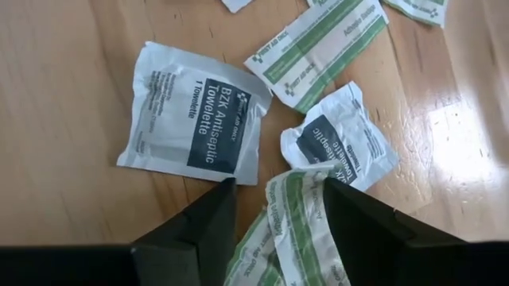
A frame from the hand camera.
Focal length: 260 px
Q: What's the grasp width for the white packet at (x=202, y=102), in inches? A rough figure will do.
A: about 2 inches
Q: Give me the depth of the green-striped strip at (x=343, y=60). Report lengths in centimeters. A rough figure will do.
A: about 13 centimeters
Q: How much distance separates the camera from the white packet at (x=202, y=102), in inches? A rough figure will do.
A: about 4 inches
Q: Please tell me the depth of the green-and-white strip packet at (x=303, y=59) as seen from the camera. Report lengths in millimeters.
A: about 119 millimeters
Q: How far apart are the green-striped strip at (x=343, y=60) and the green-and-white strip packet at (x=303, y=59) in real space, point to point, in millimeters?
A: about 24 millimeters
